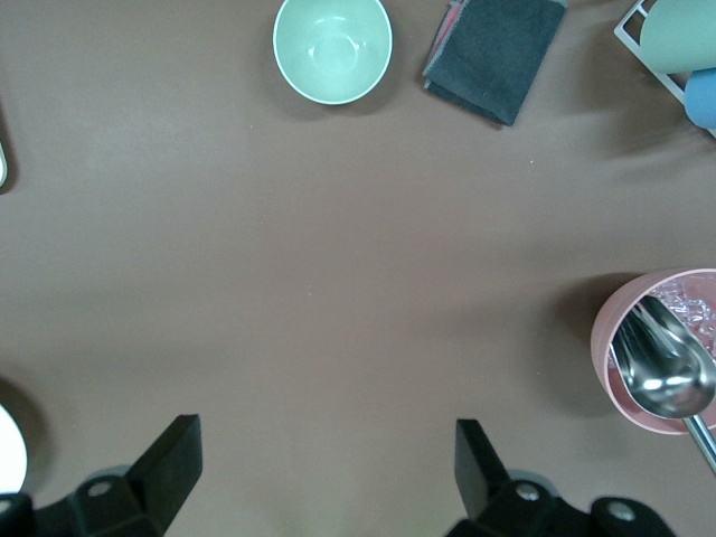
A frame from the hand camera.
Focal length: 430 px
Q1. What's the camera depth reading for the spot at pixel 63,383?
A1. roughly 56.6 cm

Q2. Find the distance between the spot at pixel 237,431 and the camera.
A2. roughly 58.5 cm

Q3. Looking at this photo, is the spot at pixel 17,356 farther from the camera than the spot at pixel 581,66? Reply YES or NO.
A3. YES

